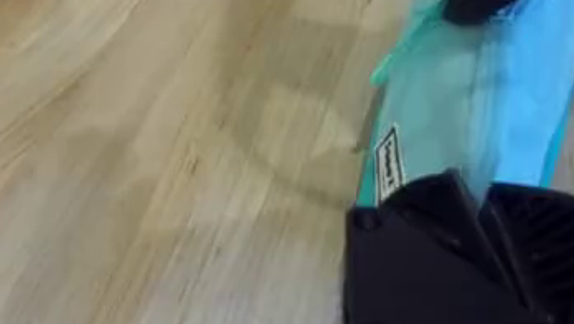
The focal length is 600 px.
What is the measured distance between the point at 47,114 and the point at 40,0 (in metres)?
0.093

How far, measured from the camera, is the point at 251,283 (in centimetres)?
27.7

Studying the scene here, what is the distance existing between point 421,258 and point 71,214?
21.3 cm

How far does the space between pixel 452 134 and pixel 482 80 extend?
2.3 cm

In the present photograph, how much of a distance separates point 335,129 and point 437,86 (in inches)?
4.23

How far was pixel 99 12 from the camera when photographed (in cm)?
37.6

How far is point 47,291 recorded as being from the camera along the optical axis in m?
0.277

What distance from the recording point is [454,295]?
0.394ft

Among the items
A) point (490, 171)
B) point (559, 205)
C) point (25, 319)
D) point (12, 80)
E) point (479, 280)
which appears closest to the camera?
point (479, 280)

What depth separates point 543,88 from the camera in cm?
22.4

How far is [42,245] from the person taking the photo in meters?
0.289

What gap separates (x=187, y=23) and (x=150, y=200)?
124 millimetres

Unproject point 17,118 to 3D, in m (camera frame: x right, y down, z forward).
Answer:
(-0.142, -0.024, 0.331)

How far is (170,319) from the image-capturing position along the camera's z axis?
26.8 centimetres

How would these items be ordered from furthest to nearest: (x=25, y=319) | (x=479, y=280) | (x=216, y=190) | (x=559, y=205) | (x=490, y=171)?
(x=216, y=190) → (x=25, y=319) → (x=490, y=171) → (x=559, y=205) → (x=479, y=280)

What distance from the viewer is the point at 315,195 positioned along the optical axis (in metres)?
0.301

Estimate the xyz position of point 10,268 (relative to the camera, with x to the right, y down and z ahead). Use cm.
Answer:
(-12.2, 4.7, 28.3)

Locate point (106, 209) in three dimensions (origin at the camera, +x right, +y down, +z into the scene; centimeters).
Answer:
(-8.6, 2.2, 29.9)

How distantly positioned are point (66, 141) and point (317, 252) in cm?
14.3

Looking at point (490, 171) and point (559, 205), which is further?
point (490, 171)

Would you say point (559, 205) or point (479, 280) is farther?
point (559, 205)

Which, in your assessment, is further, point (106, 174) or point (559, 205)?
point (106, 174)

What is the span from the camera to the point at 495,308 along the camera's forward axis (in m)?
0.115
